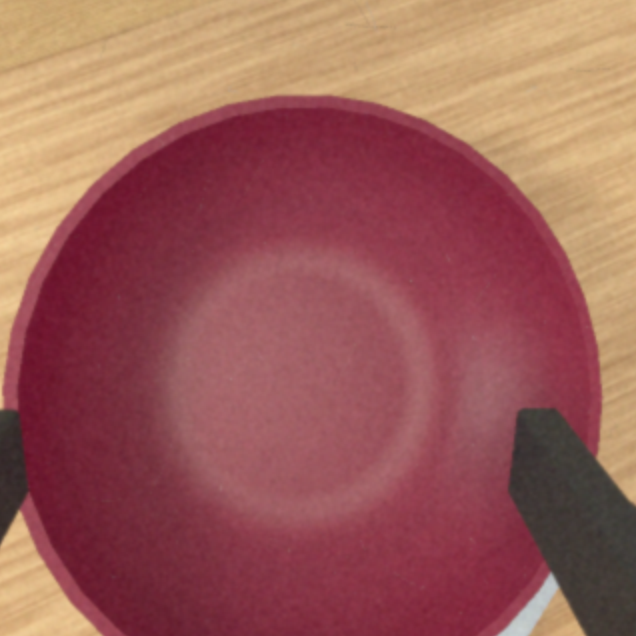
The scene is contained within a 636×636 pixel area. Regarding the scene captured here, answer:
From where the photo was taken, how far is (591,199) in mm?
213

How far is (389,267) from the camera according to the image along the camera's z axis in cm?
19.3

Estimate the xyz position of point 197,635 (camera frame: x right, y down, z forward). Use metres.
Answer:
(-0.027, 0.070, 0.163)

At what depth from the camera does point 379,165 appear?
17.8cm

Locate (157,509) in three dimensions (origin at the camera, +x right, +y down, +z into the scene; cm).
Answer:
(-3.9, 4.6, 17.5)

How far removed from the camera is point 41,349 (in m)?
0.154

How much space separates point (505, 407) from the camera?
19.0 centimetres

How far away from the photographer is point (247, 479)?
18.6cm

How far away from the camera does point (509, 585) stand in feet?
0.569

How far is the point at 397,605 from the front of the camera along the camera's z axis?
179mm

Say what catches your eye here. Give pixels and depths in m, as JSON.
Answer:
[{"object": "bowl", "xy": [295, 401], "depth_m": 0.189}]
